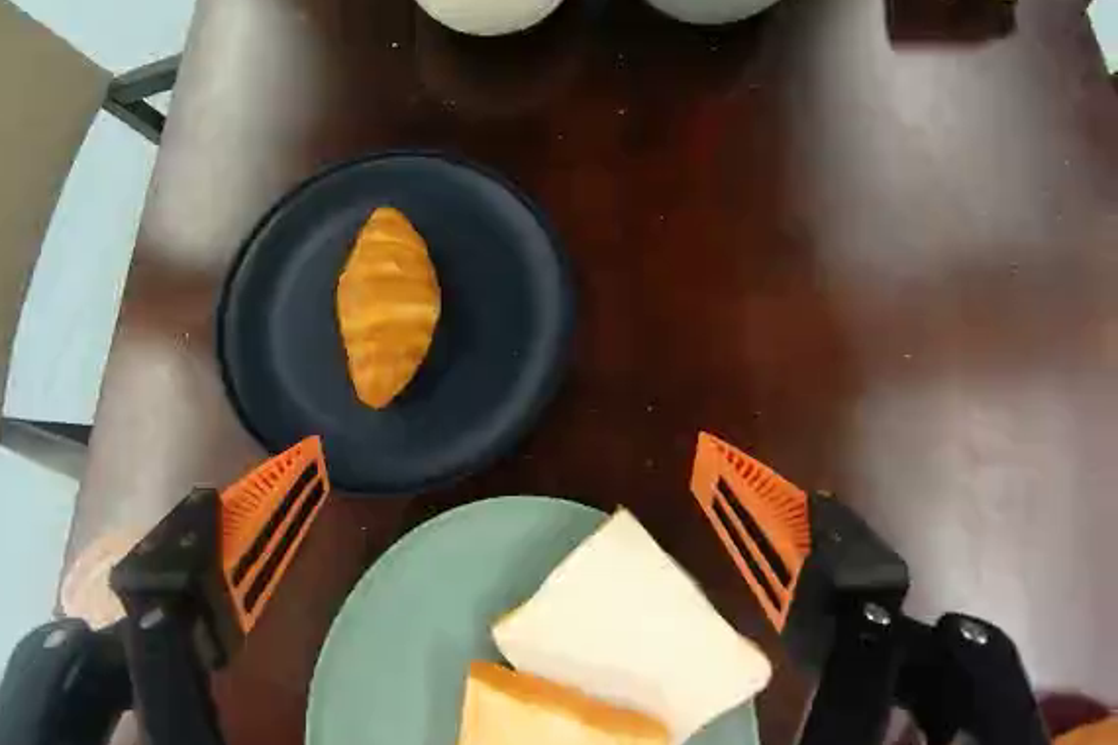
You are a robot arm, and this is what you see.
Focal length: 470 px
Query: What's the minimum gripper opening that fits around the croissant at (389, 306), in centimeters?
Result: 7 centimeters.
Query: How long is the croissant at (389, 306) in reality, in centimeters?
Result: 14 centimeters.
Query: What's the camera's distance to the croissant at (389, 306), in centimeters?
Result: 30 centimeters.
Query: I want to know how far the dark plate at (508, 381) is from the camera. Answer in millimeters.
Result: 326 millimeters.
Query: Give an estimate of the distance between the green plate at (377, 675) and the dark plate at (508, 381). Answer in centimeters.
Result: 20 centimeters.
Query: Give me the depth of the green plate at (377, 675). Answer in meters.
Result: 0.29 meters.
